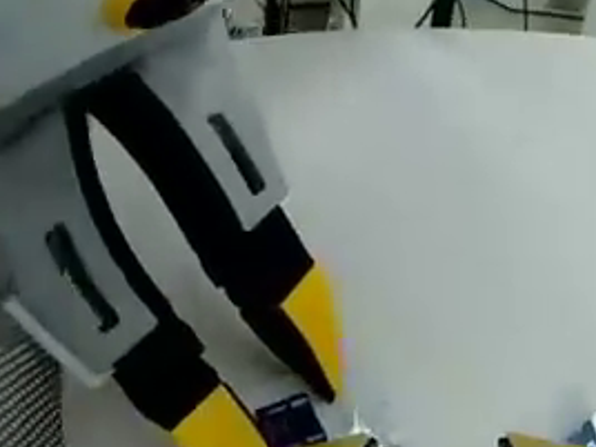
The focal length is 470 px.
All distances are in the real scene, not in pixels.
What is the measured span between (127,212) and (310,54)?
23.9 cm

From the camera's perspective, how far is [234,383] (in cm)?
17.4

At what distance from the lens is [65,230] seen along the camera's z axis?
10.1 cm

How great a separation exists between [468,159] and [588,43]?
1.348ft

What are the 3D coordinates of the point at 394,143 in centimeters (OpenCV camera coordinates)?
(6.1, -5.2, 29.7)

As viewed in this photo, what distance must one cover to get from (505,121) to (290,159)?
17.0cm

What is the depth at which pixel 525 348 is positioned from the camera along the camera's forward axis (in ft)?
0.579

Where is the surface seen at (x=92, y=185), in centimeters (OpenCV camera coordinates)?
(-5.2, -0.9, 10.9)

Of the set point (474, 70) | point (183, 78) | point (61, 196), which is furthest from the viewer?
point (474, 70)

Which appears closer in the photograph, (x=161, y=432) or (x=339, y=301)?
(x=161, y=432)

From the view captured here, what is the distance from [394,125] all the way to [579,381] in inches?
8.23

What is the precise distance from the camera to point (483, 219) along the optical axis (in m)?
0.240

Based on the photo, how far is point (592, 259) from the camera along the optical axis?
8.41 inches

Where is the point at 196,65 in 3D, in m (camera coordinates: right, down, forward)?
(-0.031, -0.044, 0.128)

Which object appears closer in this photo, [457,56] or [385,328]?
[385,328]

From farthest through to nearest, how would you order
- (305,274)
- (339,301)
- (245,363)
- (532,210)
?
(532,210), (339,301), (245,363), (305,274)

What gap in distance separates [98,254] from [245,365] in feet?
0.299

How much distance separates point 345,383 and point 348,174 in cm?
13.4

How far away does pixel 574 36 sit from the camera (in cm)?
52.5

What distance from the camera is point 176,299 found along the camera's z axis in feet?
0.674

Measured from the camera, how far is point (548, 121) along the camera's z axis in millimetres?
330

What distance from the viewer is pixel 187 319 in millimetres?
197

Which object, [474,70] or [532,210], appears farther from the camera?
[474,70]
